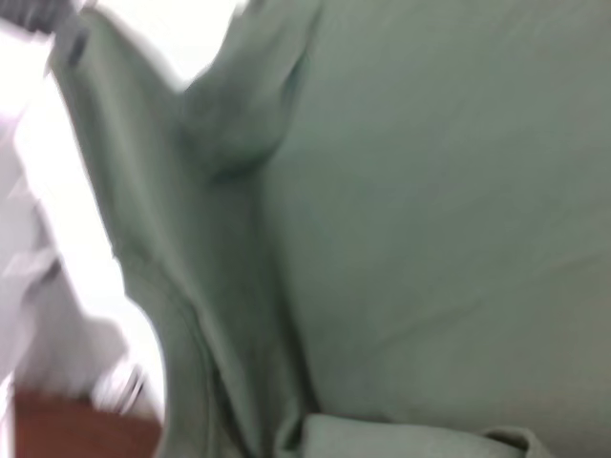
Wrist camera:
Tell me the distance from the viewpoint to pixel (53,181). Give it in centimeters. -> 64.6 centimeters
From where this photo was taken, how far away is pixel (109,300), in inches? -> 19.6 inches
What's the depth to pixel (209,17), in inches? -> 22.4 inches
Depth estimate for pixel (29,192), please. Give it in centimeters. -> 67.3 centimeters
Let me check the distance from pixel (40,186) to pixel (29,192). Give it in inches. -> 0.9 inches
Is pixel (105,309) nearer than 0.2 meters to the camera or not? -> no
